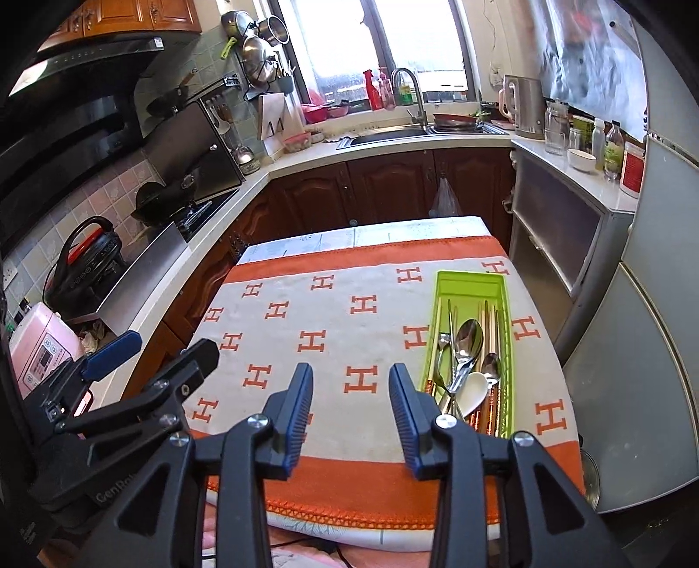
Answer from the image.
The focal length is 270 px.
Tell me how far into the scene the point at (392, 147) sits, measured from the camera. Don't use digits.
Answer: thirty-seven inches
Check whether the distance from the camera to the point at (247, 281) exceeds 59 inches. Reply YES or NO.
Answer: NO
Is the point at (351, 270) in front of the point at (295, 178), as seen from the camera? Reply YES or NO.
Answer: YES
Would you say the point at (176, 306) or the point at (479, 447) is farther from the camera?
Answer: the point at (176, 306)
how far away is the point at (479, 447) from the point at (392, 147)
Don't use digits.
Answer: forty-four inches
